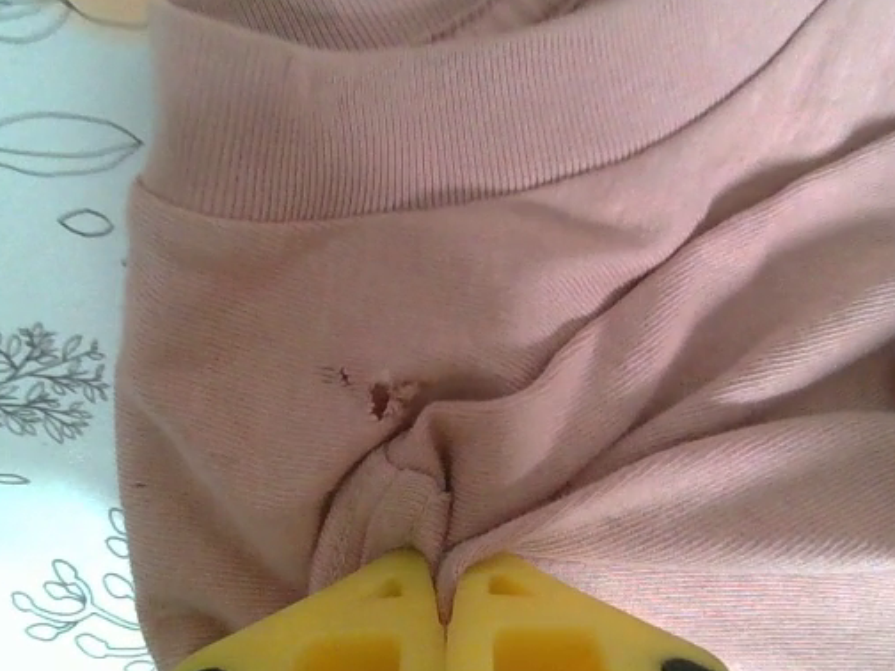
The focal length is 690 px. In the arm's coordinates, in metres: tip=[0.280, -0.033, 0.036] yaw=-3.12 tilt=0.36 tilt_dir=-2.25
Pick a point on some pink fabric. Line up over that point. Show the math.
Pink fabric: pixel (563, 229)
Going straight down, the gripper lands at: (410, 514)
Error right in the picture ≈ 0.022 m
Error up in the picture ≈ 0.047 m
Picture right, in the arm's axes = (cos(yaw), sin(yaw)) = (cos(-3.12), sin(-3.12)) = (-1.000, -0.022)
Picture up, in the arm's axes = (-sin(yaw), cos(yaw)) = (0.022, -1.000)
Move = error right * picture right + error up * picture up = 0.022 * (-1.000, -0.022) + 0.047 * (0.022, -1.000) = (-0.021, -0.047) m
Goal = tip + move = (0.280, -0.033) + (-0.021, -0.047) = (0.259, -0.080) m
Length of the move = sqrt((-0.021)^2 + (-0.047)^2) = 0.051 m
Lined up before moving (within 0.02 m)? 0.051 >= 0.02, so no
